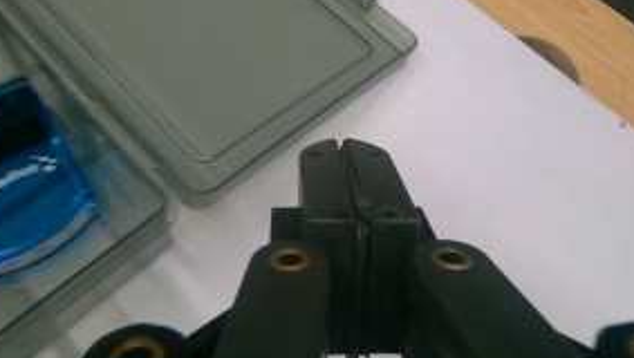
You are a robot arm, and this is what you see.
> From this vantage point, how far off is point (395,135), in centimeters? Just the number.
21.7
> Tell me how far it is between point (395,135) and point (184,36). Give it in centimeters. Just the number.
10.4
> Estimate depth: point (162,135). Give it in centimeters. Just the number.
19.1
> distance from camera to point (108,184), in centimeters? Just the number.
18.0
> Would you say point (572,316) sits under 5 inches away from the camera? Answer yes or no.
no
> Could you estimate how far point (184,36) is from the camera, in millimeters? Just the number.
214
